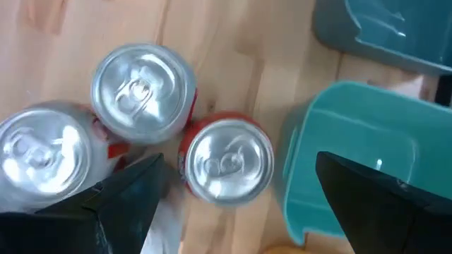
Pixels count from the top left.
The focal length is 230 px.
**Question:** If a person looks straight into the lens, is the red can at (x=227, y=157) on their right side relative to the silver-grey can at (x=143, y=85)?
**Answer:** no

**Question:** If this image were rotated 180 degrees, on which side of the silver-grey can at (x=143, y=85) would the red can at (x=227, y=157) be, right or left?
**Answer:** left

